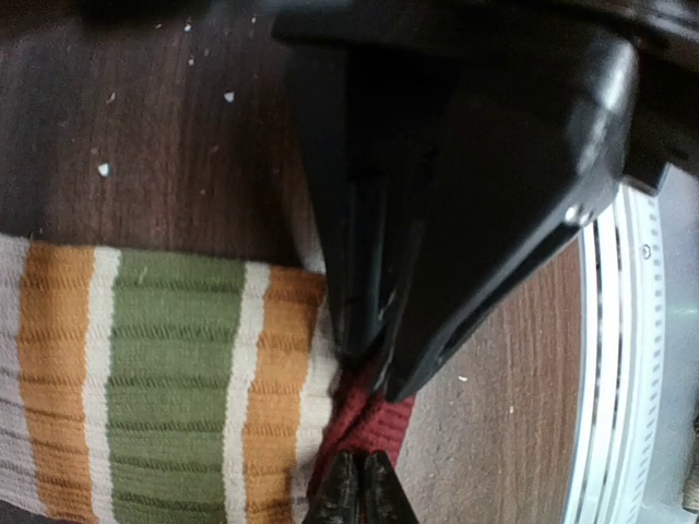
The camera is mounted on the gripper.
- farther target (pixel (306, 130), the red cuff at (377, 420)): the red cuff at (377, 420)
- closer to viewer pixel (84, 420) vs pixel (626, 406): pixel (84, 420)
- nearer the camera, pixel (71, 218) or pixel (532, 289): pixel (71, 218)
